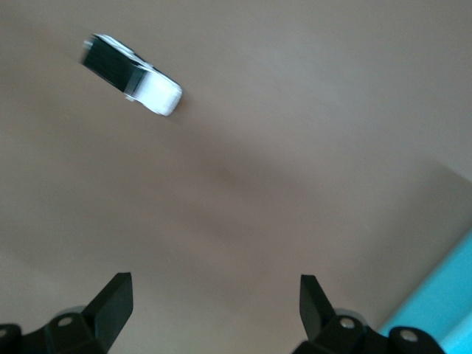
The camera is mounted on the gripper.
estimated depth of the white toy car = 36cm.
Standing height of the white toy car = 5cm.
